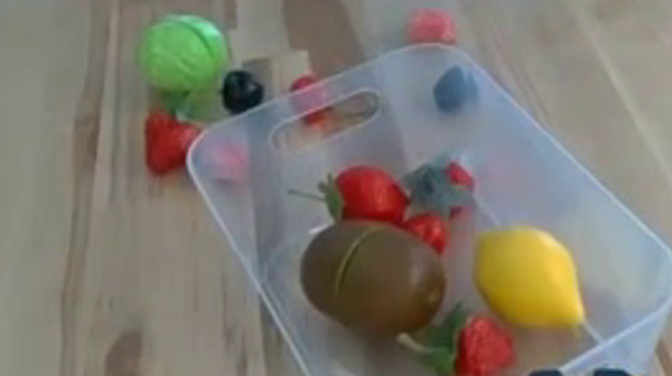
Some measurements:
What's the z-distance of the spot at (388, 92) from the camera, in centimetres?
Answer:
52.0 cm.
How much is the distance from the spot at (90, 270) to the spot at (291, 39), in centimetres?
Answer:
21.1 cm.
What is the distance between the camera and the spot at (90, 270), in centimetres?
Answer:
46.3 cm.
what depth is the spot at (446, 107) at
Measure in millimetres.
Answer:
480 mm.
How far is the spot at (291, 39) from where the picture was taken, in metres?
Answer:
0.584 m.
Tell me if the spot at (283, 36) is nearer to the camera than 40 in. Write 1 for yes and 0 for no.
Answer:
1
